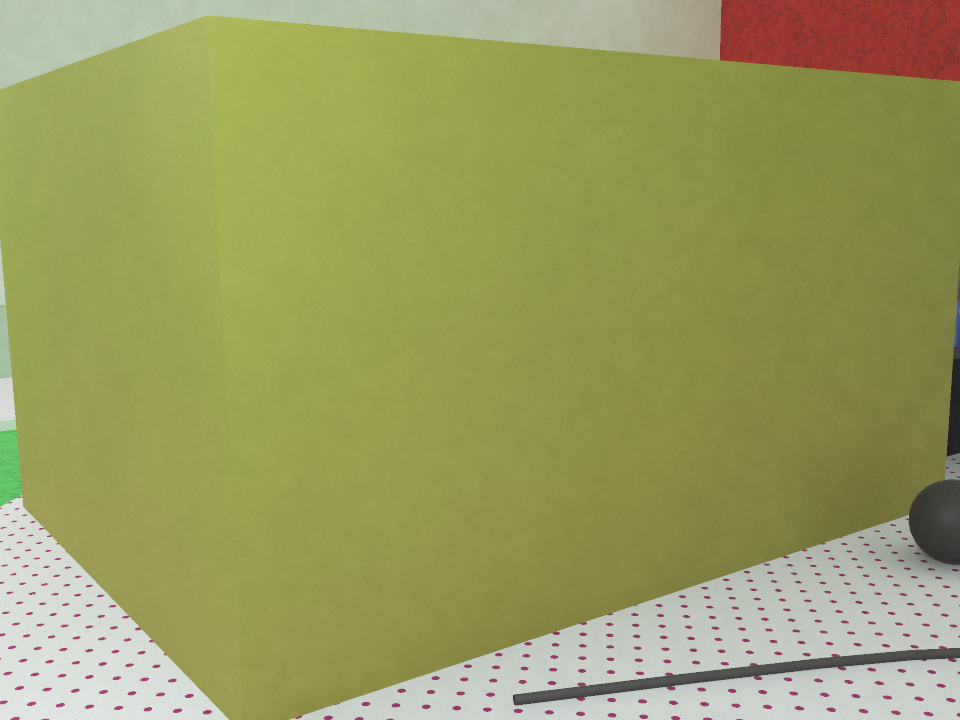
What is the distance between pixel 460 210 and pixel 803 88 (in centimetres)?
18.7

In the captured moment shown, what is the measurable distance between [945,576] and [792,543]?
2.60 inches

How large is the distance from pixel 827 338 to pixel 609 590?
0.162m

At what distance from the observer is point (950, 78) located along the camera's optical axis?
4.226m

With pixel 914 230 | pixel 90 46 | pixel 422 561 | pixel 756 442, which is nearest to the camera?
pixel 422 561

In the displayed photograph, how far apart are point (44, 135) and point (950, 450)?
1.802ft

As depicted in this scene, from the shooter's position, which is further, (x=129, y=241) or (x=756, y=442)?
(x=756, y=442)

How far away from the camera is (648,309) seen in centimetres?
41.4

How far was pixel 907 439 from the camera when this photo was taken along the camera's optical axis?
0.534 m

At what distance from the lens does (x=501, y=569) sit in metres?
0.387

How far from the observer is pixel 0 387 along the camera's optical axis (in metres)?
2.098

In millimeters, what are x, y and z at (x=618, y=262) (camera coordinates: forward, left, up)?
(401, -53, 37)

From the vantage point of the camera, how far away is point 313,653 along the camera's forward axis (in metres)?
0.344

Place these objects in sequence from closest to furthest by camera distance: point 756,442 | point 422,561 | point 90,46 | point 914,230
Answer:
point 422,561 → point 756,442 → point 914,230 → point 90,46

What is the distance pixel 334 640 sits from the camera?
0.348m

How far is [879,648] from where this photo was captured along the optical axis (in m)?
0.390

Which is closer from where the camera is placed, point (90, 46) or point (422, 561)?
point (422, 561)

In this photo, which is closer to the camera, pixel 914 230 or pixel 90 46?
pixel 914 230

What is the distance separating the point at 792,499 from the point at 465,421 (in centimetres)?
19.5

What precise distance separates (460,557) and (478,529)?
12 mm

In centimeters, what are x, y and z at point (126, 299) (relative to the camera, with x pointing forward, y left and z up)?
(38.4, 13.0, 2.2)

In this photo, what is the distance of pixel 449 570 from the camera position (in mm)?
373

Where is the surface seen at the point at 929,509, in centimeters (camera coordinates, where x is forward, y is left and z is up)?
(46.4, -19.9, -6.6)
